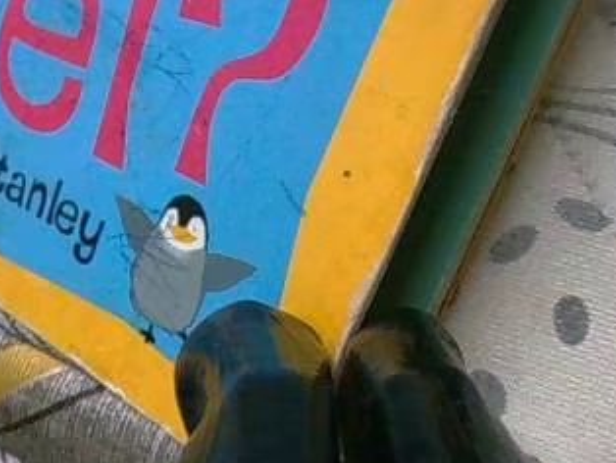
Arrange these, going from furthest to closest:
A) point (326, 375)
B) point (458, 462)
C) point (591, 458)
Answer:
point (591, 458)
point (326, 375)
point (458, 462)

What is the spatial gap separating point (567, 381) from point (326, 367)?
45 mm

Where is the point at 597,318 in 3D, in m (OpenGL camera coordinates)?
(0.043, -0.013, -0.120)

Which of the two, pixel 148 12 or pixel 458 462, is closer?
pixel 458 462

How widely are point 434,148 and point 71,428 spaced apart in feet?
0.244

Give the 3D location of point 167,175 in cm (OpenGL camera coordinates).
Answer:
(-2.1, 0.8, -12.1)

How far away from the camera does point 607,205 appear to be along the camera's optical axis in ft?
0.418

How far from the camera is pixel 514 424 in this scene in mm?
115

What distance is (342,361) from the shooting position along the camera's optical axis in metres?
0.104

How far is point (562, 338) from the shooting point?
0.120 metres

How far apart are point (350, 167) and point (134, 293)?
4.1cm

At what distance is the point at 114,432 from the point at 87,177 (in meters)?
0.041

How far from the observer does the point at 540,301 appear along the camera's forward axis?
0.400ft

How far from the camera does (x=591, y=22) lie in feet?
0.465

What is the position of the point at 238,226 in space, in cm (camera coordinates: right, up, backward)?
(-1.0, 0.1, -11.4)

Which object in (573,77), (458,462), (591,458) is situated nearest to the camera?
(458,462)

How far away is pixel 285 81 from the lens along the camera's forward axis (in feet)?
0.366

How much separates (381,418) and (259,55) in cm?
5.8

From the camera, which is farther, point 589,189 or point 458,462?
point 589,189

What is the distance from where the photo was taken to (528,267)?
12.4cm

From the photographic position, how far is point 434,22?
0.335 ft

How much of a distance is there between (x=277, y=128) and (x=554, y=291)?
4.9 cm

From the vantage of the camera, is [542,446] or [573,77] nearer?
[542,446]
